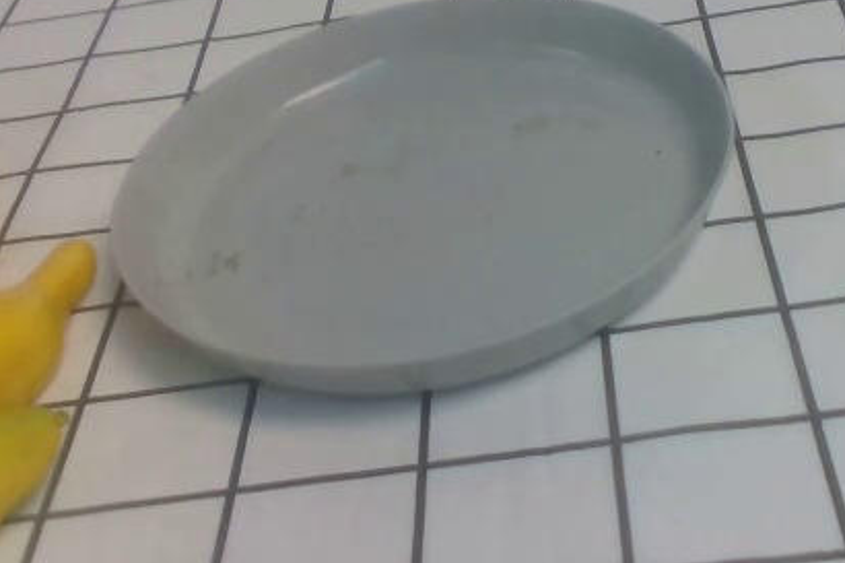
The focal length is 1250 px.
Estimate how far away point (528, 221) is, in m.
0.377
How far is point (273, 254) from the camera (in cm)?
38.3
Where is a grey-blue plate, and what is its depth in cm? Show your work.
Pixel: (425, 184)
Endpoints: (118, 271), (732, 124)
Span in pixels = √((732 − 118)² + (271 − 124)²) = 631 px
True span ≈ 18.7 cm
Distance = focal length × true span / span in pixels = 1250 × 18.7 / 631 = 37.0 cm
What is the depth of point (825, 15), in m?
0.453
